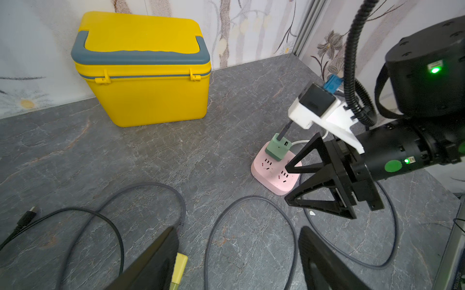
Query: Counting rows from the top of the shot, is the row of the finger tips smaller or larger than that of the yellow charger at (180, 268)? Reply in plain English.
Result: The row number is smaller for the finger tips.
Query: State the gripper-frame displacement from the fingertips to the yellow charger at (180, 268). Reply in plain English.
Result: Approximately 81 millimetres to the left, 168 millimetres down and 70 millimetres forward.
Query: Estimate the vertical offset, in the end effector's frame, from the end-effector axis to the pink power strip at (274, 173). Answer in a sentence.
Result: In the end effector's frame, the vertical correction needed to align with the pink power strip at (274, 173) is 120 millimetres down.
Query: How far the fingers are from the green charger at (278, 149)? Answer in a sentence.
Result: I'd put it at 257 millimetres.
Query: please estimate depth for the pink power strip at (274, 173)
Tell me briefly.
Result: 344 millimetres from the camera.
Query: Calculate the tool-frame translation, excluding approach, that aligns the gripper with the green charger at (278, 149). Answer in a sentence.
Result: To center the green charger at (278, 149) on the tool axis, the gripper moves 86 millimetres to the right and 73 millimetres down.
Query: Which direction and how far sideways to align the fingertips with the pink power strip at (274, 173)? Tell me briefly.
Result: About 81 millimetres to the right, I think.
